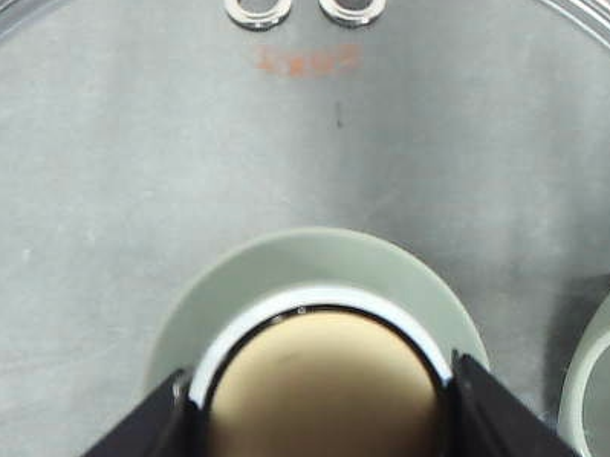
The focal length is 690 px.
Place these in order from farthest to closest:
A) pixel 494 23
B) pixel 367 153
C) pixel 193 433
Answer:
pixel 367 153
pixel 494 23
pixel 193 433

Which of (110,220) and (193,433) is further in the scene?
(110,220)

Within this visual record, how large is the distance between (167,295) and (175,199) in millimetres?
58

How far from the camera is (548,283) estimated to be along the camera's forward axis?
1.319 feet

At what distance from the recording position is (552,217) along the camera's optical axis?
40.6 cm

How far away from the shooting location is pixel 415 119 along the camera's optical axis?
1.350 ft

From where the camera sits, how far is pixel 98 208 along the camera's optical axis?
0.418m

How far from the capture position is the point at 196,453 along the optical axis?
0.106 m

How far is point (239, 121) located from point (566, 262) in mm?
208

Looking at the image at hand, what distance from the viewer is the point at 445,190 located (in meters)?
0.415

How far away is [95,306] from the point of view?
41.0cm

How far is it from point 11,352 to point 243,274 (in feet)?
1.041

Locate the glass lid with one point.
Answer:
(130, 184)

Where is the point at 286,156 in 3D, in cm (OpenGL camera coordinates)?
(-1.1, 4.3, -41.6)

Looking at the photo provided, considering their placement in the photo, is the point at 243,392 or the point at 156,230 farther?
the point at 156,230

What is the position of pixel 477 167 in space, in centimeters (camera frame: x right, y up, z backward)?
(10.4, 3.7, -41.5)

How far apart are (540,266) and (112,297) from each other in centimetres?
25.1

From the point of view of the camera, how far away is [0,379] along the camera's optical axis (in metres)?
0.392
